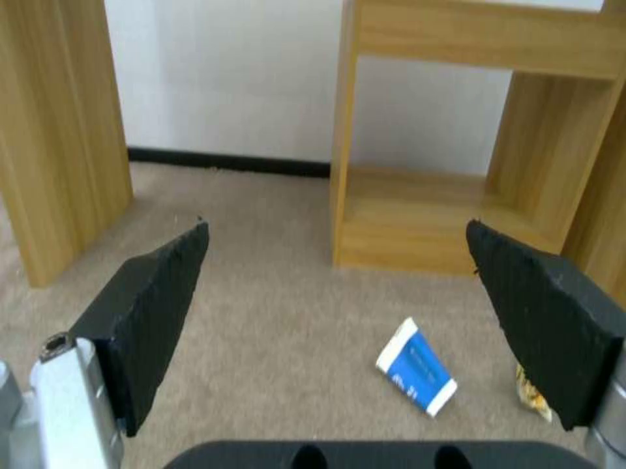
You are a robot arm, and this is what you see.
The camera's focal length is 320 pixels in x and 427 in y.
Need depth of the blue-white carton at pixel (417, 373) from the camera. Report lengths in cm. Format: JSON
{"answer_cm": 55.2}
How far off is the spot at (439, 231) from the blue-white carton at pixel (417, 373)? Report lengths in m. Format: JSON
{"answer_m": 0.364}
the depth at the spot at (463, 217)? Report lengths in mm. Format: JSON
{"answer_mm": 891}
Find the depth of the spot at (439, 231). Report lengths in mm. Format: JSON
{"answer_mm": 825}
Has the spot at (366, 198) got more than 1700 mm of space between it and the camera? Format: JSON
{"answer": false}
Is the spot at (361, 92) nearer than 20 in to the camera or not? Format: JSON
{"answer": false}
